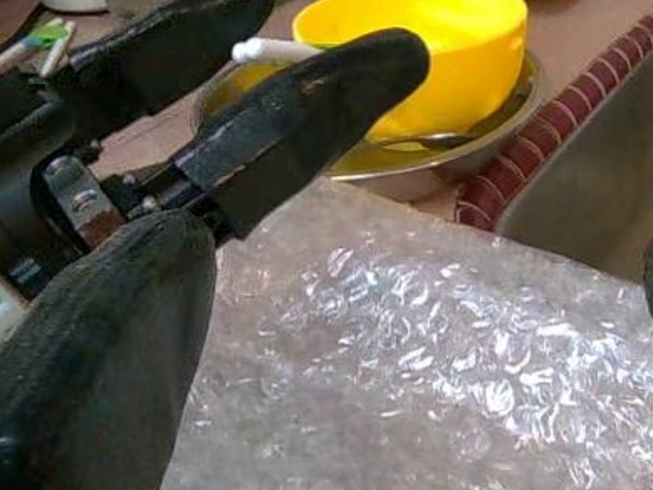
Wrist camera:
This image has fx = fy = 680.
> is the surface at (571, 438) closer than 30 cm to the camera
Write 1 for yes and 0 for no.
1
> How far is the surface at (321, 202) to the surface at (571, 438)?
approx. 10.6 cm
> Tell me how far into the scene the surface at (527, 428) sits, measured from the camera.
approx. 14.7 cm
